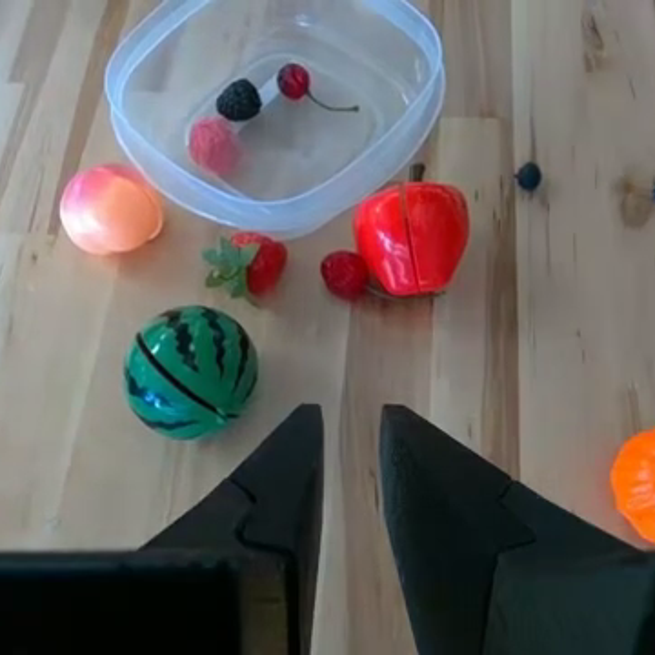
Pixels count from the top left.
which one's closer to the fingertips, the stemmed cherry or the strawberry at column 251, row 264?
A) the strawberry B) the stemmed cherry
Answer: A)
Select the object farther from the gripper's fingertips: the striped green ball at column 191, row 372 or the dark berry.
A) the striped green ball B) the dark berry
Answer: B)
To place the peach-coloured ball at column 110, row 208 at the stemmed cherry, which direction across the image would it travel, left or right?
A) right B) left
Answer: A)
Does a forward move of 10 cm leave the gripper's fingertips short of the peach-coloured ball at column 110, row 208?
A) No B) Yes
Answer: B)
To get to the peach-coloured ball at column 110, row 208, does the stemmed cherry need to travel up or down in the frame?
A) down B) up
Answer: A)
